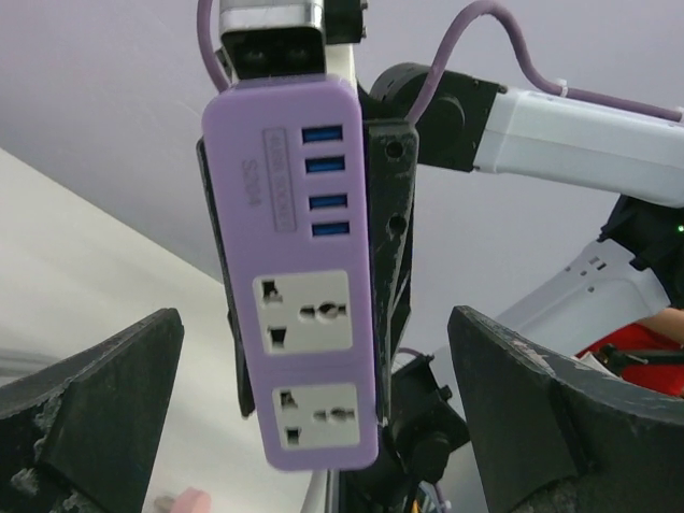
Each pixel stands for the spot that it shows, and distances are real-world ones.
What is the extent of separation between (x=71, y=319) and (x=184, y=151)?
0.318 meters

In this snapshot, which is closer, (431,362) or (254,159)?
(254,159)

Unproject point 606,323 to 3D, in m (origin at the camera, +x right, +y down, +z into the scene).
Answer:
(0.216, 0.055, 0.388)

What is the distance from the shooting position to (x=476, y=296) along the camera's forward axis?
2.459ft

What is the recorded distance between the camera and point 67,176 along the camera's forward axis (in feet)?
2.211

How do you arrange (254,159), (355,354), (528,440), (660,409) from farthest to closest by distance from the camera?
(355,354), (254,159), (528,440), (660,409)

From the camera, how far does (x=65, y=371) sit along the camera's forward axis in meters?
0.091

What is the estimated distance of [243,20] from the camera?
0.169 m

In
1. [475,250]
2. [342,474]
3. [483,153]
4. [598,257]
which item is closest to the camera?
[483,153]

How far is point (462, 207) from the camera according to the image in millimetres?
693

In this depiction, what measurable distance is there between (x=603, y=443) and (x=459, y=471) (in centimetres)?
62.0

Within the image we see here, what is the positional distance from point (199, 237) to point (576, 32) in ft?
1.932

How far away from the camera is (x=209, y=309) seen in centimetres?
57.7

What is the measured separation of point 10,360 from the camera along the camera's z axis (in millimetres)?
321

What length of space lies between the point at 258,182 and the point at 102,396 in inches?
3.06

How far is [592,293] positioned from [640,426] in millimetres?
363

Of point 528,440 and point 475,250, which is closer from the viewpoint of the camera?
point 528,440

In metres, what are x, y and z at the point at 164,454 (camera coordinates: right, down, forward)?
(-0.147, 0.163, 0.374)

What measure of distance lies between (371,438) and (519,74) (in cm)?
56.7

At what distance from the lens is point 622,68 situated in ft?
2.026

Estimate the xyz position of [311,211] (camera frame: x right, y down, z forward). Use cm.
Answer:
(-1.0, -1.5, 15.1)

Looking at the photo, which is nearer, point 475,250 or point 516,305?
point 516,305

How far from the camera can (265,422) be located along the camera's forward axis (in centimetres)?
18.7
